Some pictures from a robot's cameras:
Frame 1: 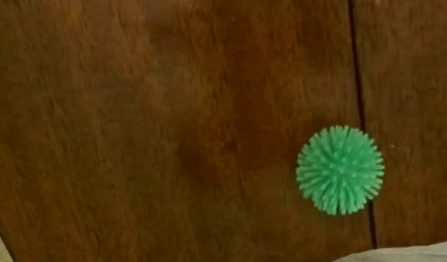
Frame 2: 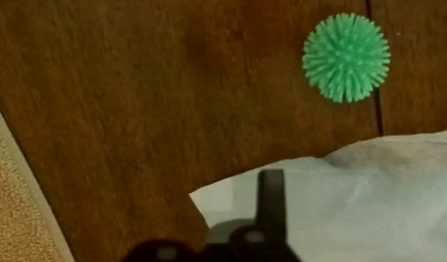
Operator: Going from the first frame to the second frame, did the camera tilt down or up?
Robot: down
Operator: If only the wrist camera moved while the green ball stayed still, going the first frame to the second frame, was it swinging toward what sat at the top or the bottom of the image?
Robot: the bottom
